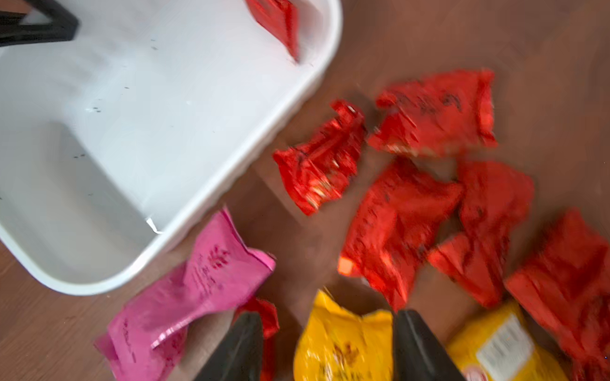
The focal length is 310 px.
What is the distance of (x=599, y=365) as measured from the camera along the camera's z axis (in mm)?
192

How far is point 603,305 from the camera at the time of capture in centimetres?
19.0

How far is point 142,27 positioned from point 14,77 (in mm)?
92

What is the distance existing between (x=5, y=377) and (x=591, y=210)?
17.67 inches

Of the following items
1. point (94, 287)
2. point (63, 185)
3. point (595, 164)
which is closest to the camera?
point (94, 287)

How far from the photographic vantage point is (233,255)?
0.21m

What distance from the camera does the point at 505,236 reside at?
0.687 ft

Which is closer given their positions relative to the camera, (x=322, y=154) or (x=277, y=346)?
(x=322, y=154)

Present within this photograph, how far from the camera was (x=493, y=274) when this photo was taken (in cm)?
20.3

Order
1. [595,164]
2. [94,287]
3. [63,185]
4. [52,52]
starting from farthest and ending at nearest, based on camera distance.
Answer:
1. [63,185]
2. [52,52]
3. [595,164]
4. [94,287]

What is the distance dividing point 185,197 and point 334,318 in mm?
141

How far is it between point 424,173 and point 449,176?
23 millimetres

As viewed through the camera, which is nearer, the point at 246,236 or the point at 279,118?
the point at 279,118

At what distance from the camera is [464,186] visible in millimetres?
214

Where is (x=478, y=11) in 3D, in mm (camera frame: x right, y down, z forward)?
(144, -138, 235)

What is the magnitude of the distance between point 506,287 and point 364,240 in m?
0.10

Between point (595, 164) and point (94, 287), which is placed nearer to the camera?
point (94, 287)

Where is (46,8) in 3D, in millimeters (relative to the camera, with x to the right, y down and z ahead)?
(-166, -110, 208)

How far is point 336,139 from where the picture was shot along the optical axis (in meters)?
0.22

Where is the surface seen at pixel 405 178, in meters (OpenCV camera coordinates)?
(0.073, -0.009, 0.220)

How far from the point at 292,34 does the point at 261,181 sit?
106mm

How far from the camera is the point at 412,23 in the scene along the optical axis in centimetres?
24.1

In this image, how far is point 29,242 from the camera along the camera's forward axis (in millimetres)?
213
